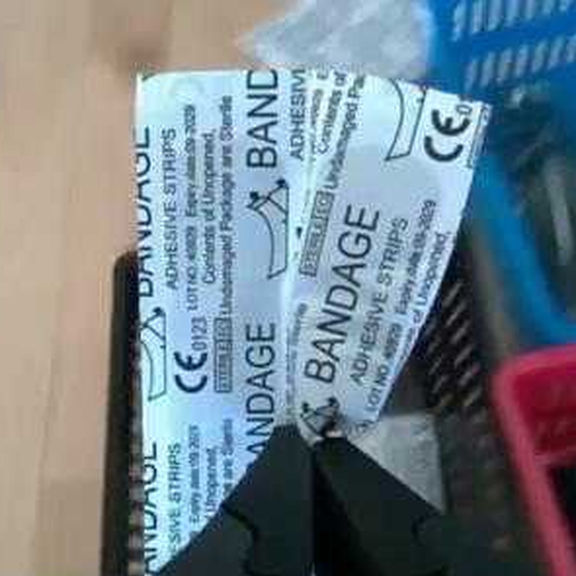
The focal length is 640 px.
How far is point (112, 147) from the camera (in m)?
0.300
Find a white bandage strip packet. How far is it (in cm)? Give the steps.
Location: (307, 164)
Edges: (141, 323), (424, 317)
Apparent span = sqrt((424 - 141)^2 + (323 - 317)^2) = 283 px
Real span ≈ 4.5 cm
Depth = focal length * real span / apparent span = 640 * 4.5 / 283 = 10.2 cm
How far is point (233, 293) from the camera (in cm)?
10.1
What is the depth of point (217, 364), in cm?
10.4
